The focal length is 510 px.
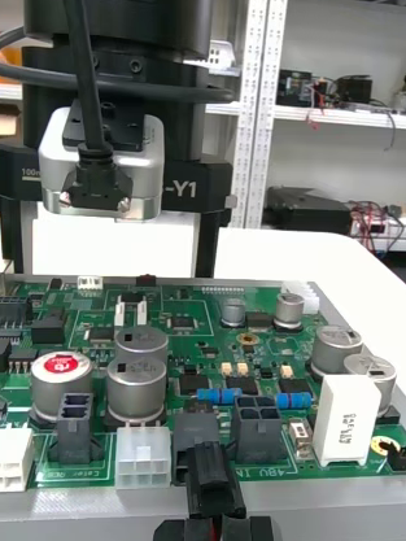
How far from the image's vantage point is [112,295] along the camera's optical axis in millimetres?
251

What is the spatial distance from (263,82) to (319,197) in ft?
2.775

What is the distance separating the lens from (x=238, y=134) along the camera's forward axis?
2409 millimetres

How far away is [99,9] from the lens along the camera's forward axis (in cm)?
22.5

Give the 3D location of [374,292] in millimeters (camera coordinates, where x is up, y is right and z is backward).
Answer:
(-30, 231, -675)

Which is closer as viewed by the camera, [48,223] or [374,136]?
[48,223]

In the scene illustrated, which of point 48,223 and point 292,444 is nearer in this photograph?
point 292,444

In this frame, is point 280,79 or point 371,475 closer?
point 371,475

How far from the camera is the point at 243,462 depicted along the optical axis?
14.1cm

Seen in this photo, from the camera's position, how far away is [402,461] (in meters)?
0.139

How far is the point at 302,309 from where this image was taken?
0.239 metres

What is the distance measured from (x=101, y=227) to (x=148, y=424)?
0.710 m

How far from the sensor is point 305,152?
2.844 m

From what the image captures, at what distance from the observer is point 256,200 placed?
2.537 meters

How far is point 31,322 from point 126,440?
0.102 m

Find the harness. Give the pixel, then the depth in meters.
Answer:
[215, 485], 0.114 meters

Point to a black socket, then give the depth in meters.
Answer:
(193,428), 0.141 meters

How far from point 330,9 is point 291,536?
3.047m

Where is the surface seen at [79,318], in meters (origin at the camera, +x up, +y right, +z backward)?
(-0.022, -0.054, -0.227)
